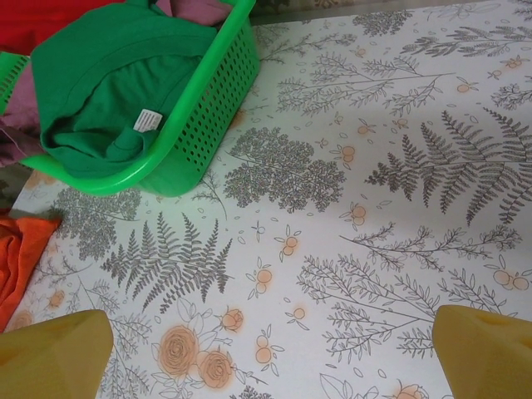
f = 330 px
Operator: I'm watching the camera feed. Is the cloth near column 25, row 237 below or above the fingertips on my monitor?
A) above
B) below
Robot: A) above
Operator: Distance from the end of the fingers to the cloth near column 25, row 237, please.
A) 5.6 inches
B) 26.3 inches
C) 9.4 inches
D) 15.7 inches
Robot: D) 15.7 inches
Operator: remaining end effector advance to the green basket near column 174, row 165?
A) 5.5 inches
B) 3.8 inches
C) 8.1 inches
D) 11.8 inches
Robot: C) 8.1 inches
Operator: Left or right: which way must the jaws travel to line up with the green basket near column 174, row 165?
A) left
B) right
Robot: A) left
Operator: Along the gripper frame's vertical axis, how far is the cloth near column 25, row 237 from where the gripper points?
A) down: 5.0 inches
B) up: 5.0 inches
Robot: A) down: 5.0 inches
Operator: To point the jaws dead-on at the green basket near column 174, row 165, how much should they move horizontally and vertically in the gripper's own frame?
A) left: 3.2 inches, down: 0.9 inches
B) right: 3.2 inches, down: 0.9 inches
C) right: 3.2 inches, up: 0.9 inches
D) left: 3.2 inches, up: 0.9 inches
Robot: A) left: 3.2 inches, down: 0.9 inches
